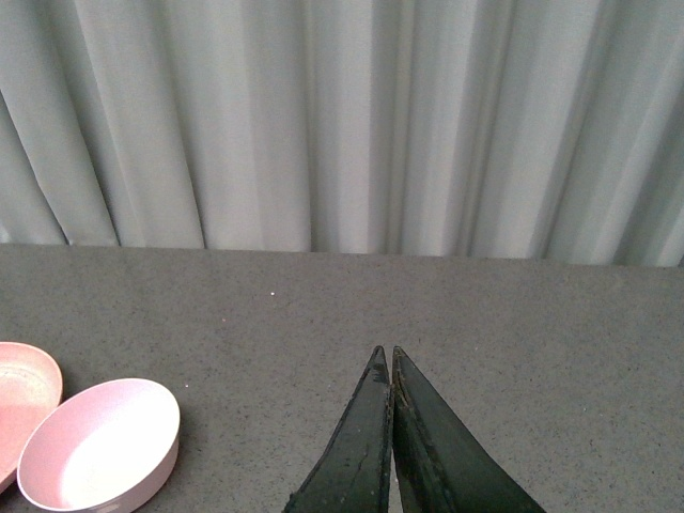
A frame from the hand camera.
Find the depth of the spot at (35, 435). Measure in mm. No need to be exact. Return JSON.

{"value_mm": 354}

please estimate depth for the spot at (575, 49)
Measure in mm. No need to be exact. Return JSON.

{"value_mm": 517}

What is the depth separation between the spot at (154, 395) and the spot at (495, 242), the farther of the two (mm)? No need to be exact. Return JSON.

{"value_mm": 302}

